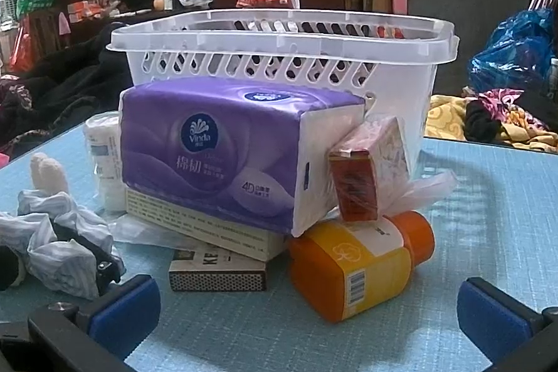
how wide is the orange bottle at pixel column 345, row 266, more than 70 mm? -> No
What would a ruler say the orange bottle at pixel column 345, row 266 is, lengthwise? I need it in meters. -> 0.084 m
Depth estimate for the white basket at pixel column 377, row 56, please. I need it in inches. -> 11.7 in
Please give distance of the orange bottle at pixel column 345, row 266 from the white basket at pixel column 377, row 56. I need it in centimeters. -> 14.3 cm
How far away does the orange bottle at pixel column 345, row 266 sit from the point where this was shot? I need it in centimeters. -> 22.9 cm
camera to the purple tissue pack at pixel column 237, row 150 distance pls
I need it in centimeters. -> 22.8 cm
